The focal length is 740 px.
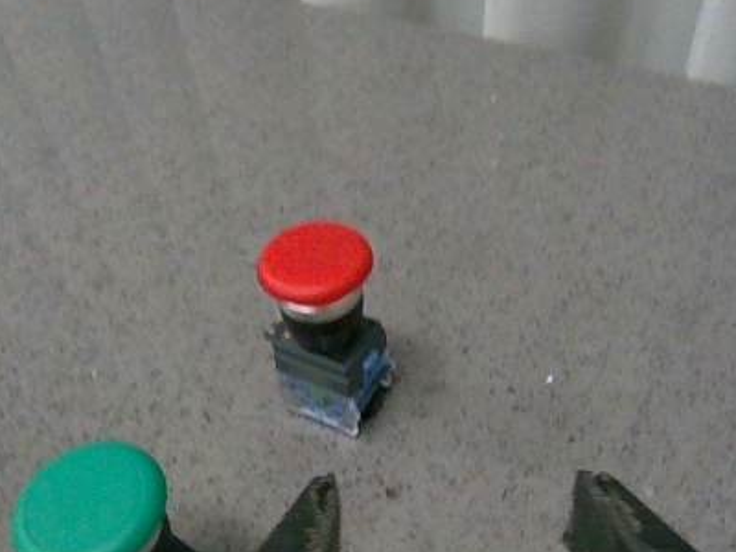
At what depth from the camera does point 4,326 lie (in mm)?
335

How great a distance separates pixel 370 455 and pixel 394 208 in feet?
0.49

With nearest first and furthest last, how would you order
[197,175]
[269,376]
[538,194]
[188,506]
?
[188,506]
[269,376]
[538,194]
[197,175]

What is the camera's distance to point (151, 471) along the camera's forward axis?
0.18 metres

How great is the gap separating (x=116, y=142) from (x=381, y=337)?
258 millimetres

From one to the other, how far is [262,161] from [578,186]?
0.17 meters

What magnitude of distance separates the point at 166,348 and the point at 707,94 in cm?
34.2

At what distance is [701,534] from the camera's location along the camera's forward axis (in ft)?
0.78

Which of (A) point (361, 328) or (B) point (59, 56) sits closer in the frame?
(A) point (361, 328)

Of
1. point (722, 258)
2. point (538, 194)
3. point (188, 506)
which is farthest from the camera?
point (538, 194)

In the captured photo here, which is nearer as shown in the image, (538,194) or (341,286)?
(341,286)

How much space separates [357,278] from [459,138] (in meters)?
0.21

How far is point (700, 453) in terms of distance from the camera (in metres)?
0.26

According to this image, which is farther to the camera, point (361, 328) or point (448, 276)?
point (448, 276)

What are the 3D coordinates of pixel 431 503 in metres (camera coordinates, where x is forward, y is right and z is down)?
(0.255, 0.022, 0.081)

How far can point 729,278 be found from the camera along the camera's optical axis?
1.069 feet

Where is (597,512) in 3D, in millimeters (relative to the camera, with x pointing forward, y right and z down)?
(86, 27, 28)

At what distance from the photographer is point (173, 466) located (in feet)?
0.89

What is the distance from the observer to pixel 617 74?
0.47 metres

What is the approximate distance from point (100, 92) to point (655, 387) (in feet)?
1.30

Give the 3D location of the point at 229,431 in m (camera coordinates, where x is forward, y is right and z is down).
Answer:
(0.283, -0.054, 0.061)

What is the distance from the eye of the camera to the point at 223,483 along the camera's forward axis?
26.6cm

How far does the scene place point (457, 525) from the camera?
9.78 inches
